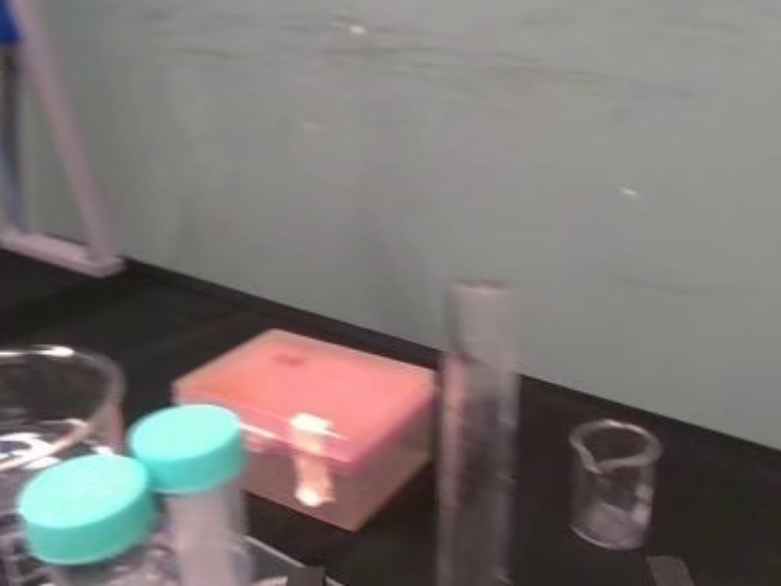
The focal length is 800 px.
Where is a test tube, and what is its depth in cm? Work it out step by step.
Pixel: (480, 361)
Endpoints: (440, 508), (510, 511)
Span in the image = sqrt((510 - 440)**2 + (511 - 508)**2) = 70 px
Physical span ~ 1.9 cm
Distance = focal length * physical span / span in the image = 800 * 1.9 / 70 = 21.7 cm
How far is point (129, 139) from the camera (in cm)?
116.3
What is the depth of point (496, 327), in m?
0.201
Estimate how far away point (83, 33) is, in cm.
113.9
